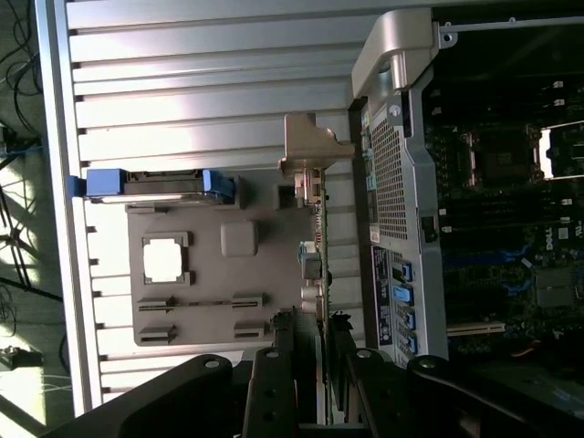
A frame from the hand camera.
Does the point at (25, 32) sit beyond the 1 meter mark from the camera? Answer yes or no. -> Yes
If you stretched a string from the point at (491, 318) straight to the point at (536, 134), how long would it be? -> ~0.22 meters
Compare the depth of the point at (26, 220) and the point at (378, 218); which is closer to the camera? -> The point at (378, 218)
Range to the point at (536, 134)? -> ~0.42 meters
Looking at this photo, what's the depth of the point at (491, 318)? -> ~0.42 meters
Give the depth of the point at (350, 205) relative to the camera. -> ~0.44 meters
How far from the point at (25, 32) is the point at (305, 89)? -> ~1.38 meters
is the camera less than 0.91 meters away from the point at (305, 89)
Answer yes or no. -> Yes
